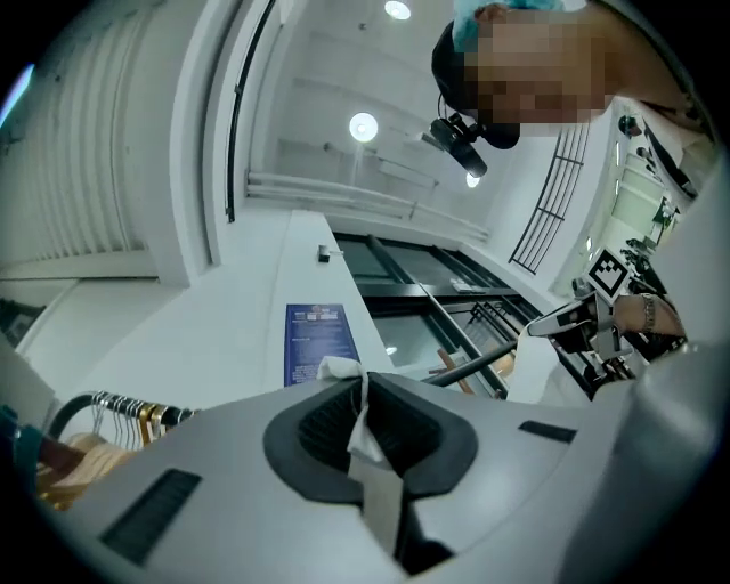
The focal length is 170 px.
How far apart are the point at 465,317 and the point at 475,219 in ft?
13.451

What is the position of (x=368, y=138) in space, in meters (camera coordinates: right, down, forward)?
(0.115, -2.851, 2.649)

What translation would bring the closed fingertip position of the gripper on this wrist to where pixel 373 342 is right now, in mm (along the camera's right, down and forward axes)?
(41, 195, 669)

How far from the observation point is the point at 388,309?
1643 mm

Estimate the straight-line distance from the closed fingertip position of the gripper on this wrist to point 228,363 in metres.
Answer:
0.687

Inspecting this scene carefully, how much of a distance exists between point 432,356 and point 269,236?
1.835 meters

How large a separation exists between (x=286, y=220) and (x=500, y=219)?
5540mm

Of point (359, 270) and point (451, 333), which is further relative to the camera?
point (359, 270)

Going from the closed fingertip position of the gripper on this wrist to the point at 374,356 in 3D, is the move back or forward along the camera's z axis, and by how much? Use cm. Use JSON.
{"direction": "forward", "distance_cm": 60.6}

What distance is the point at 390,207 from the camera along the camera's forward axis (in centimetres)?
331.8

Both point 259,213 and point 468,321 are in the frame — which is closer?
point 468,321

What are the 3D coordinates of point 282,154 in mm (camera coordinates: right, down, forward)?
(-1446, -2423, 2468)

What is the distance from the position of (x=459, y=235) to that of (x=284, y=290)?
15.656 ft

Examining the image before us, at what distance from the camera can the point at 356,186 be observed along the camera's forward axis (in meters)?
3.211

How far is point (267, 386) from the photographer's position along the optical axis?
1.639 ft

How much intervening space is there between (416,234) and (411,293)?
2345 millimetres

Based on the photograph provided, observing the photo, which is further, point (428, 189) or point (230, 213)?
point (428, 189)

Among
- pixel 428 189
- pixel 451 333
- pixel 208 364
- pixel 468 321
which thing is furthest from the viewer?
pixel 428 189

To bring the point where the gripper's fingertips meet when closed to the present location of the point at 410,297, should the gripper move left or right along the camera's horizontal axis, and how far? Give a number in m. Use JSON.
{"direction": "right", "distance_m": 0.463}

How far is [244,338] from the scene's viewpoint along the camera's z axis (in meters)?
0.624

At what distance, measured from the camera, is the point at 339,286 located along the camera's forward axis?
1.089m

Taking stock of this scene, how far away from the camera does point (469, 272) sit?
3062mm

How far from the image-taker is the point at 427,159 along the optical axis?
10.493ft

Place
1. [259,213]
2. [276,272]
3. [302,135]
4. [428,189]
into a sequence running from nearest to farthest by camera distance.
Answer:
[276,272]
[259,213]
[302,135]
[428,189]

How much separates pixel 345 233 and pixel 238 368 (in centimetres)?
290.0

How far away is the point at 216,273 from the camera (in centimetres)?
91.1

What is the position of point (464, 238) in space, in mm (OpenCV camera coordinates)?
(2870, -1421, 4360)
